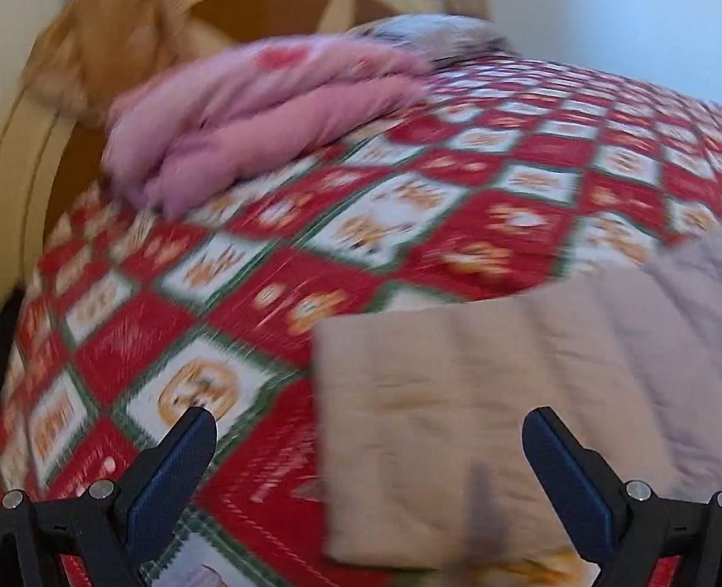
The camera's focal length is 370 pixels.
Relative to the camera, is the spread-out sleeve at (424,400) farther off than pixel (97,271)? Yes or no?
No.

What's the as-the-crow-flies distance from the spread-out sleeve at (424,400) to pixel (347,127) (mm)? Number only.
452

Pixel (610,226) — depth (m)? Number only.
0.257

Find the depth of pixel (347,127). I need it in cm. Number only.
50.2

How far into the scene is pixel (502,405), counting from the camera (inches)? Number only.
5.8

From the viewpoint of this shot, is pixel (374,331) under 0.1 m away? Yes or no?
No.

